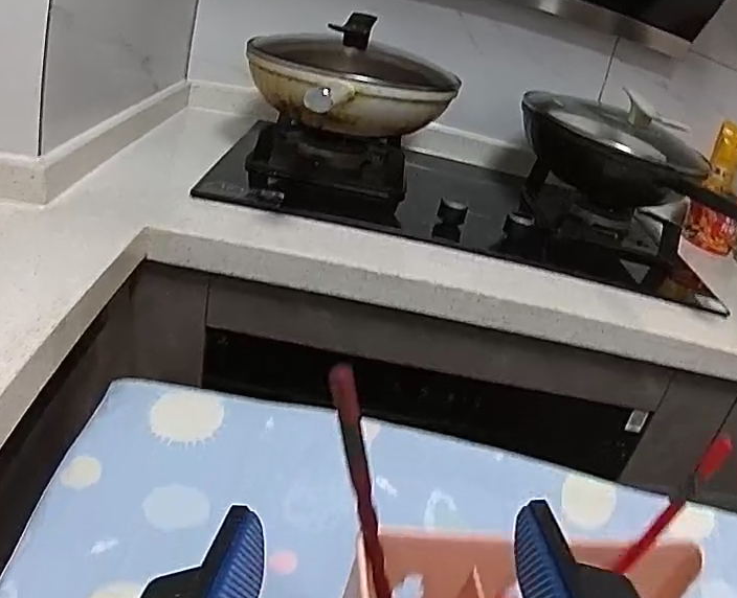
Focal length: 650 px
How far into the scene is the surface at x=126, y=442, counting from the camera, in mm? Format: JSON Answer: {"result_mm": 465}
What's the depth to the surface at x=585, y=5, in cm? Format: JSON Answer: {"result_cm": 102.5}
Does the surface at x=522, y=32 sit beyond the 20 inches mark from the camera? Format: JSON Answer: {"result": true}
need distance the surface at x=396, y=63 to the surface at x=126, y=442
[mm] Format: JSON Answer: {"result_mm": 651}
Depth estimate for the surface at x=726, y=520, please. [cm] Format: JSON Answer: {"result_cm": 51.5}
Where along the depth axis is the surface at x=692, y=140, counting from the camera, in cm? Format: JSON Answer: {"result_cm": 119.2}
